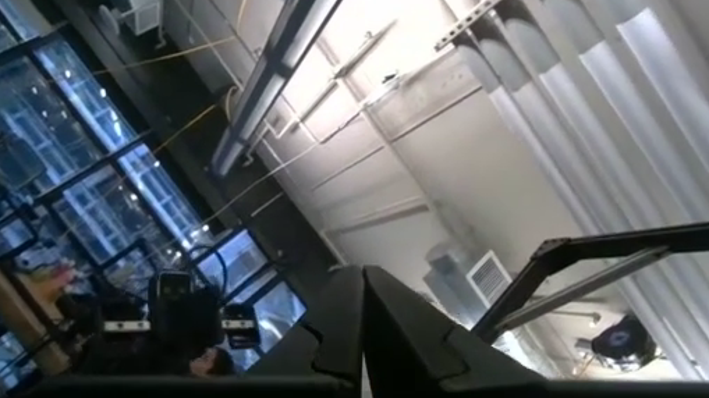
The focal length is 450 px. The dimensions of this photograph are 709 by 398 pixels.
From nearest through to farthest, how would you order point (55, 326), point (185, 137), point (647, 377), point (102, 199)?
point (55, 326) → point (647, 377) → point (102, 199) → point (185, 137)

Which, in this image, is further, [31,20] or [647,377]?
[31,20]

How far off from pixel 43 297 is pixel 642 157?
7.779ft

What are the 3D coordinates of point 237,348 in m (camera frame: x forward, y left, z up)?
(0.514, 0.136, -0.174)

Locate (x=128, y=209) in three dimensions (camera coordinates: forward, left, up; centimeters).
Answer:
(412.2, 213.0, -9.9)

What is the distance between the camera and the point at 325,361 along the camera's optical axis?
0.061 metres

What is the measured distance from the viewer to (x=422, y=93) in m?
2.801

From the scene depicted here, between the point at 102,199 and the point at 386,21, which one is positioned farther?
the point at 102,199

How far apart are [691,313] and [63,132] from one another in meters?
4.694

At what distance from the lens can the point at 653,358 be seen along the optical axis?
2.518 meters

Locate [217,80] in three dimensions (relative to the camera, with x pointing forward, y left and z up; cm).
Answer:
(438.0, 135.2, 117.4)

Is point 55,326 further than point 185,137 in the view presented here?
No

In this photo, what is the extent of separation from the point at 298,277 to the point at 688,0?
4001mm

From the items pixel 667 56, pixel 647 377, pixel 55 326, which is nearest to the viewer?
pixel 667 56

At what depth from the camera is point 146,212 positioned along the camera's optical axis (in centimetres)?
418.7

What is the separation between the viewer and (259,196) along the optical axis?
4776 mm

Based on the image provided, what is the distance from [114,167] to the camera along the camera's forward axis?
4.144m

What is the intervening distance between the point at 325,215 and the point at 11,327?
11.254ft

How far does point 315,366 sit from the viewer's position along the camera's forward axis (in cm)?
6.0

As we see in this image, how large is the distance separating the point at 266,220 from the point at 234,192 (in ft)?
1.458

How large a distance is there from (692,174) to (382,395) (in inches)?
68.86

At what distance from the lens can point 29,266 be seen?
2.043 meters

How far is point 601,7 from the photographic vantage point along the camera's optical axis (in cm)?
137.7
